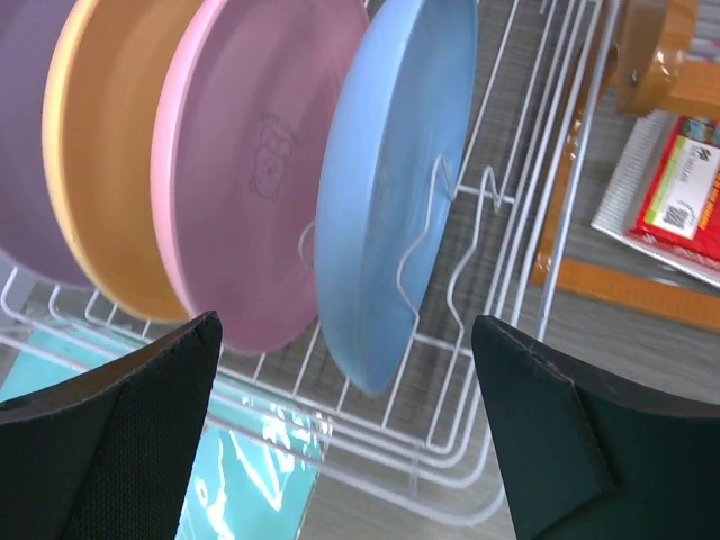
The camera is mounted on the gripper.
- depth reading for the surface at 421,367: 30.2 centimeters
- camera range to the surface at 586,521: 8.2 centimeters
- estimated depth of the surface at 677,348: 28.5 centimeters
